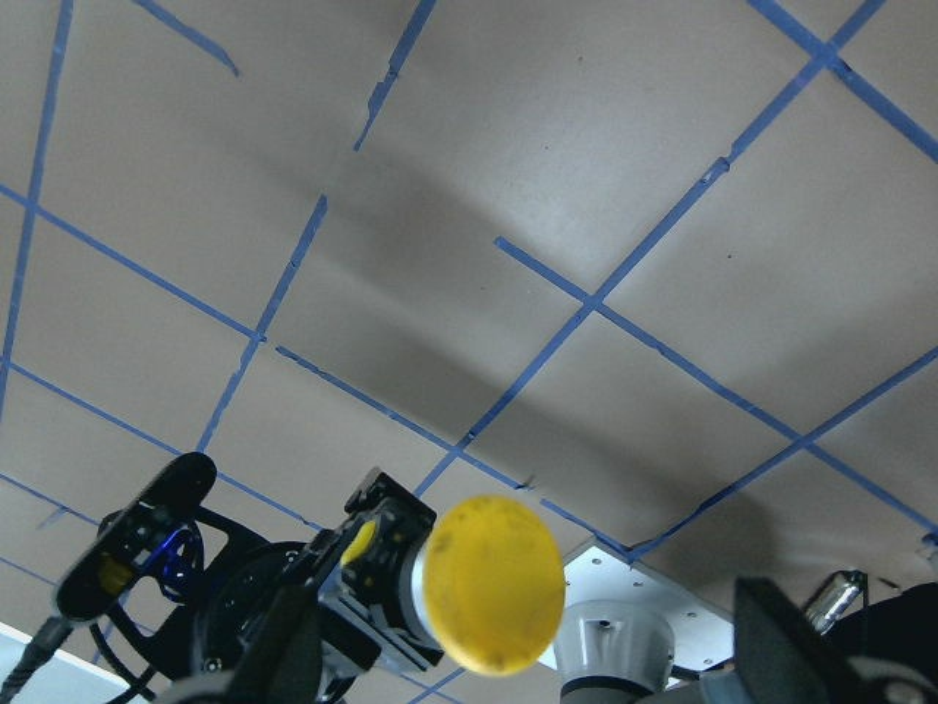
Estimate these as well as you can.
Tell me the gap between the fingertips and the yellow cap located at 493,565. 1.7 cm
